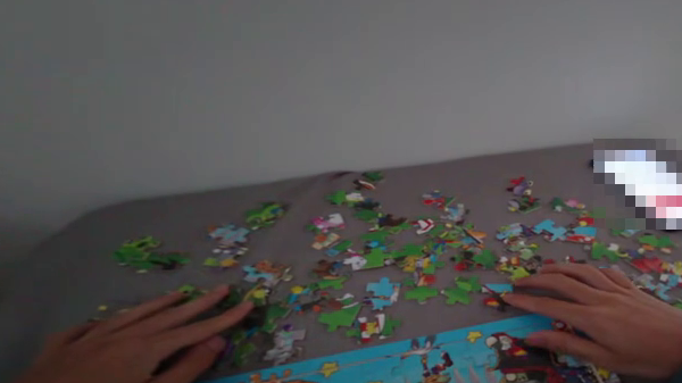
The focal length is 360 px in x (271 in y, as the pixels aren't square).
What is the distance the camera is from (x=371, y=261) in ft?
1.12

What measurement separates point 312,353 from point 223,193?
0.866 feet

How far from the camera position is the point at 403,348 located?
10.20 inches

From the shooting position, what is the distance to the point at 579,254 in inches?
11.26

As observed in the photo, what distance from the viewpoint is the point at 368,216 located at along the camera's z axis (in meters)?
0.40

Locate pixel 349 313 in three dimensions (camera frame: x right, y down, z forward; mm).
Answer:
(1, 130, 301)

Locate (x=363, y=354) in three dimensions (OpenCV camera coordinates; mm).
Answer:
(9, 160, 265)

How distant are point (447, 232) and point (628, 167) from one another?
0.26 metres

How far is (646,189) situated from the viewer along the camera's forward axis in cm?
35.7

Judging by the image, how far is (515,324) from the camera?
0.809ft

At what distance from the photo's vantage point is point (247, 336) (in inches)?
12.25

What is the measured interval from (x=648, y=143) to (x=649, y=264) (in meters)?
0.23

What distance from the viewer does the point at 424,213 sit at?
1.261 ft

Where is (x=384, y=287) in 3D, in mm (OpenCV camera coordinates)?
(31, 108, 315)

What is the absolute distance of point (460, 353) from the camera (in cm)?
24.0
